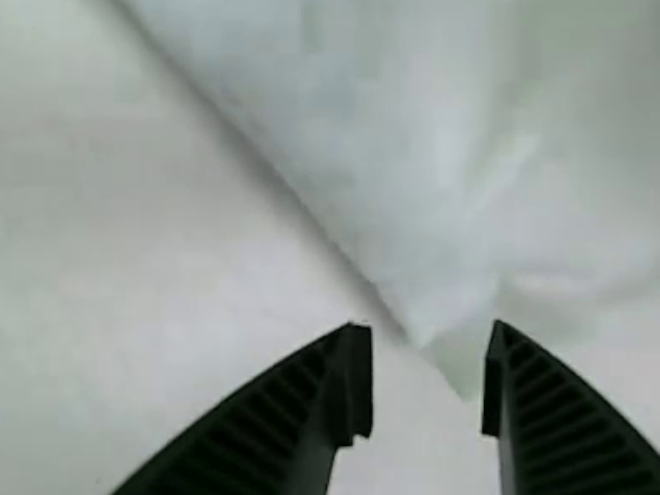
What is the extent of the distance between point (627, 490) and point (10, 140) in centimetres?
15.5

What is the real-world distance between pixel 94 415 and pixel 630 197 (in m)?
0.149

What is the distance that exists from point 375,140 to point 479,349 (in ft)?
0.198

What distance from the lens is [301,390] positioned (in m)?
0.118

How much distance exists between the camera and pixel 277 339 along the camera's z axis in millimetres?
196

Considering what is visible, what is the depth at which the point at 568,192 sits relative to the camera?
6.80 inches

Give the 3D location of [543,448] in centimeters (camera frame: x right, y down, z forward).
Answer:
(2.8, 2.6, 9.7)

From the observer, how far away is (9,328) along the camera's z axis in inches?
8.01

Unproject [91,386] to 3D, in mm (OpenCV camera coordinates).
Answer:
(-62, 37, 207)

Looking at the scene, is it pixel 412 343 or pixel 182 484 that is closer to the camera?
pixel 182 484

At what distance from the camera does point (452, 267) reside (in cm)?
18.3

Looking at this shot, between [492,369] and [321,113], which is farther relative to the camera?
[321,113]

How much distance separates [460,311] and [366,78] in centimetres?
6.2

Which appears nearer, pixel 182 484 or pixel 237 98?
pixel 182 484

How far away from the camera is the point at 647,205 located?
0.172m

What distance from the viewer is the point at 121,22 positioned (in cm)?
17.1

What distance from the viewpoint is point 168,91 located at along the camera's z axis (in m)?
0.176

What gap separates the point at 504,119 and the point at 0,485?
17.0 centimetres

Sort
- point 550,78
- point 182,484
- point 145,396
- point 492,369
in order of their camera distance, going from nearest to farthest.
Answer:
point 182,484 → point 492,369 → point 550,78 → point 145,396

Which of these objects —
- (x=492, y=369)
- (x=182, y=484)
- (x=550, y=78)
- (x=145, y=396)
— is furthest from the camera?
(x=145, y=396)

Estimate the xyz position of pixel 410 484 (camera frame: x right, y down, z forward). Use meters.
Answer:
(0.022, 0.065, 0.208)

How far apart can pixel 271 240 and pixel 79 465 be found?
87 millimetres

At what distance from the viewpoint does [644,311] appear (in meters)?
0.182
